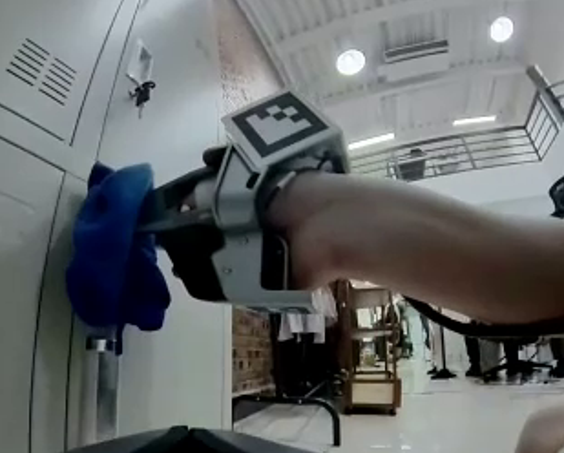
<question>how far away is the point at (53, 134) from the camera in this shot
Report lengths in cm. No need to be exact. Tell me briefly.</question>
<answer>Approximately 20 centimetres.</answer>
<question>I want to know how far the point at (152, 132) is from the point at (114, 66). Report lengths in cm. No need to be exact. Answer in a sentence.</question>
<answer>That's roughly 10 centimetres.</answer>
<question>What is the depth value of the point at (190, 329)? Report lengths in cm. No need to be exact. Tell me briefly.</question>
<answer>32 centimetres.</answer>
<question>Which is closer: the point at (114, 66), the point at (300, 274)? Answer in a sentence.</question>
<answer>The nearer one is the point at (300, 274).</answer>
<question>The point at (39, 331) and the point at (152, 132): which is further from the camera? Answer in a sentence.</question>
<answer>That's the point at (152, 132).</answer>
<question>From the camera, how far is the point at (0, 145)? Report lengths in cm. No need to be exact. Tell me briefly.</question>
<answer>About 14 centimetres from the camera.</answer>
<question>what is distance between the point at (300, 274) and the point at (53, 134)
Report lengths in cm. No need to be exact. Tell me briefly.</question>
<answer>Somewhere around 25 centimetres.</answer>
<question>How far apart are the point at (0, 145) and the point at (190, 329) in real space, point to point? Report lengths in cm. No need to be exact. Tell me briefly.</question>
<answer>About 29 centimetres, straight-line.</answer>
